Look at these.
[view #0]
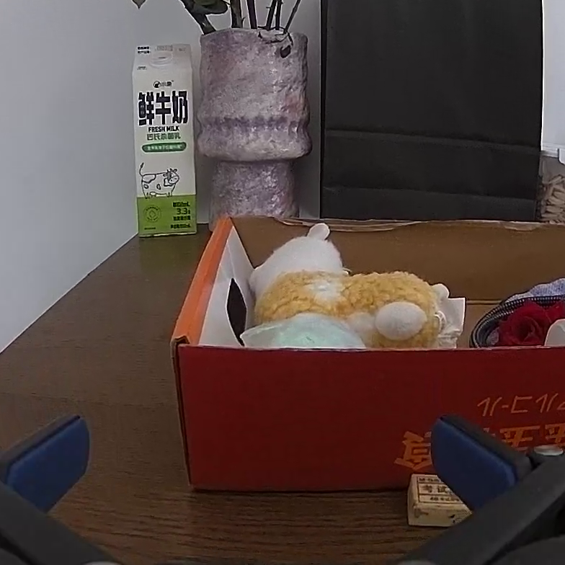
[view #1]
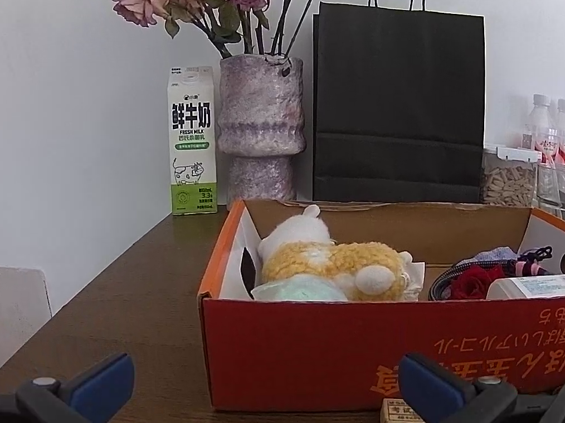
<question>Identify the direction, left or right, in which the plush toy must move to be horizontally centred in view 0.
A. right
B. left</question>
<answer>B. left</answer>
